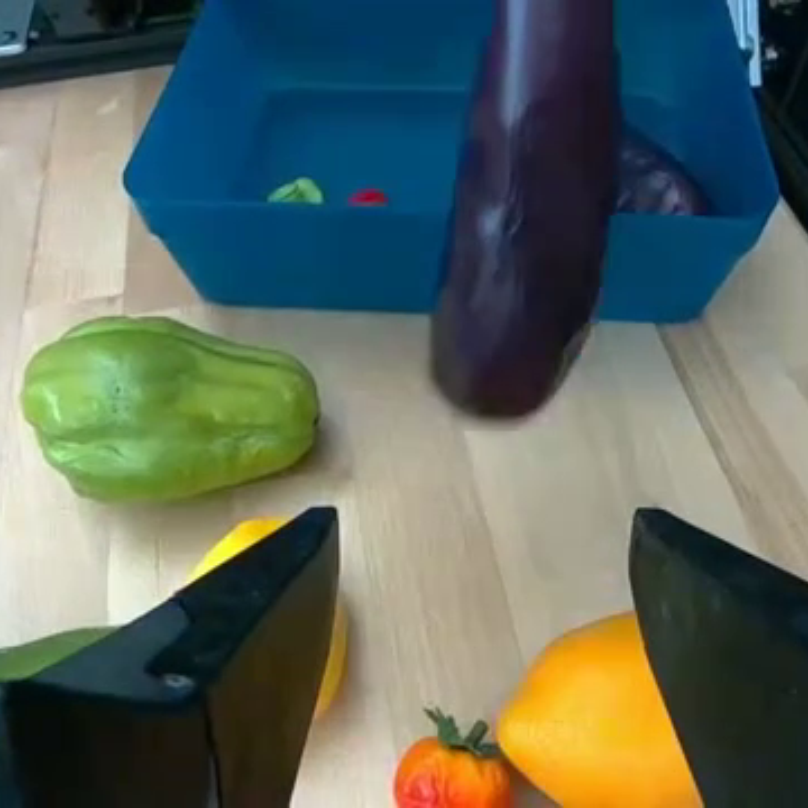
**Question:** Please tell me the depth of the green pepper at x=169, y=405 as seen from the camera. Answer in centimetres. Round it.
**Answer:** 25

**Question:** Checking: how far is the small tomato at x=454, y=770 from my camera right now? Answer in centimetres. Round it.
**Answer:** 20

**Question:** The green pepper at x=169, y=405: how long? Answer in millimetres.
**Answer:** 101

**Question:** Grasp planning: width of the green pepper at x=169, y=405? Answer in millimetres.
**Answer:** 66

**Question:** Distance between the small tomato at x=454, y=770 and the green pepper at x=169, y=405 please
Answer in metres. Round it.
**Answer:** 0.15

